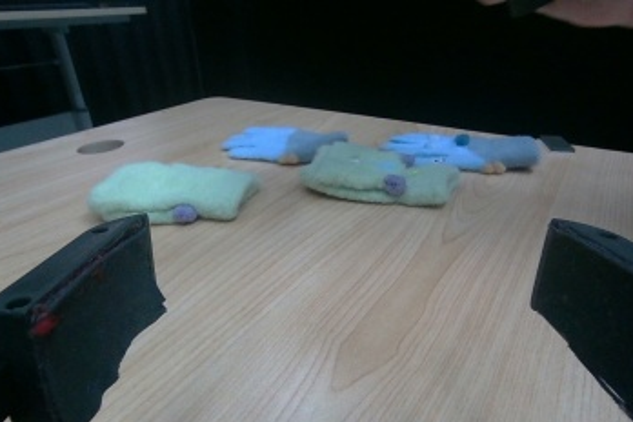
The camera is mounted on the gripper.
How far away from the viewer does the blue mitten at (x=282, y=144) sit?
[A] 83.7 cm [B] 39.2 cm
B
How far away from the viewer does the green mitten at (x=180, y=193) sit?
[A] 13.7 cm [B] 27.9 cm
B
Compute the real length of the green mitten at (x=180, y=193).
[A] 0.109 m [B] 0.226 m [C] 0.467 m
A
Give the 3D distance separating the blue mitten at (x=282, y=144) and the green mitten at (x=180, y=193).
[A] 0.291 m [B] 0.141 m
B
